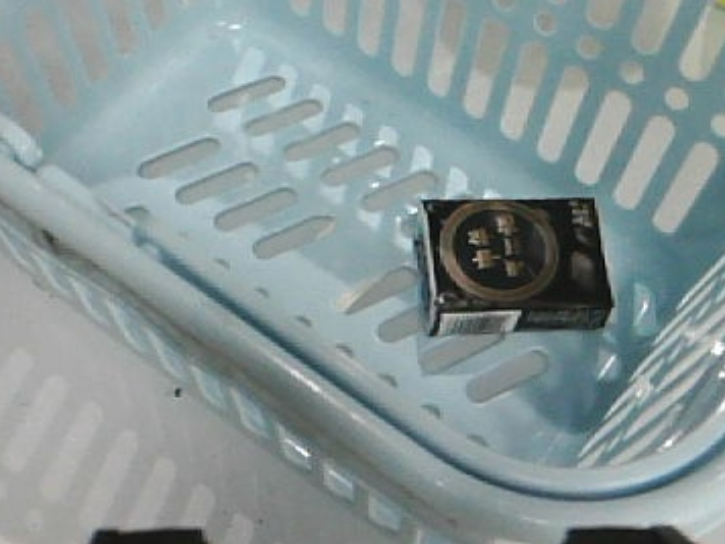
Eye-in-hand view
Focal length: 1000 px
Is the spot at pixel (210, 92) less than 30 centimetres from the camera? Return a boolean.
false
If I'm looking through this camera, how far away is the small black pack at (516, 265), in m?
The camera is 0.401 metres from the small black pack at (516, 265).
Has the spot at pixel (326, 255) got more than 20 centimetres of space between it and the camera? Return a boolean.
true
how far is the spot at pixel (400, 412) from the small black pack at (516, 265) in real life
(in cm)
My estimate is 20.2 centimetres.
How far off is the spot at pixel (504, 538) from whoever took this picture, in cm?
About 20.0 centimetres.
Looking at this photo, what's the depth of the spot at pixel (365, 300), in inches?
The spot at pixel (365, 300) sits about 16.6 inches away.
